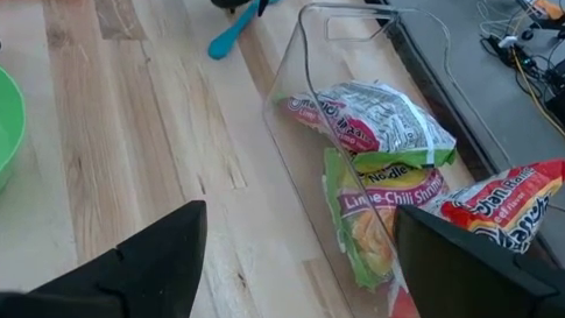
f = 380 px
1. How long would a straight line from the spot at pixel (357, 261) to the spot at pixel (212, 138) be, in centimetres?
15.4 cm.
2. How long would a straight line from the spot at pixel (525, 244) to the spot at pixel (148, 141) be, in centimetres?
27.4 cm.
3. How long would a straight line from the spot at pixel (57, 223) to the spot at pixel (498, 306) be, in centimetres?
25.5 cm.
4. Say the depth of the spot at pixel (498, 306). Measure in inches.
2.6 in.
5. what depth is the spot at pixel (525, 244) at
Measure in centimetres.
24.3 cm.
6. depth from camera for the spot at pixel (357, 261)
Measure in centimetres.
28.6 cm.
